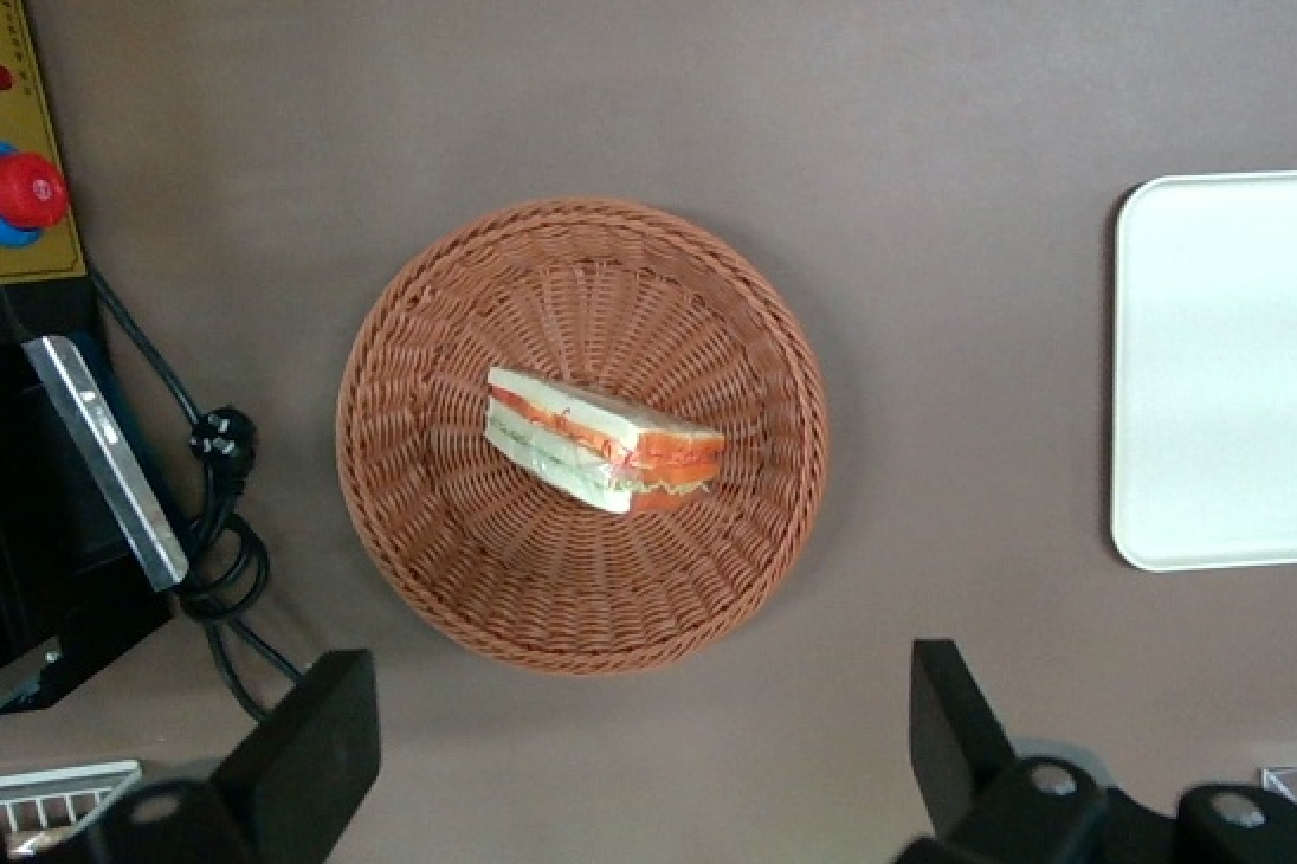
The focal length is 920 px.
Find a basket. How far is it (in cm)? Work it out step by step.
Position in the image: (607, 294)
Edge pixels: (337, 436), (827, 436)
Size in the image = 827 − 337 = 490 px
Physical size ≈ 29.0 cm
Depth = focal length × physical size / size in the image = 920 × 29.0 / 490 = 54.4 cm
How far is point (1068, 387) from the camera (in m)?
0.609
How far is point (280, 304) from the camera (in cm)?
58.3
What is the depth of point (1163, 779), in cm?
65.8
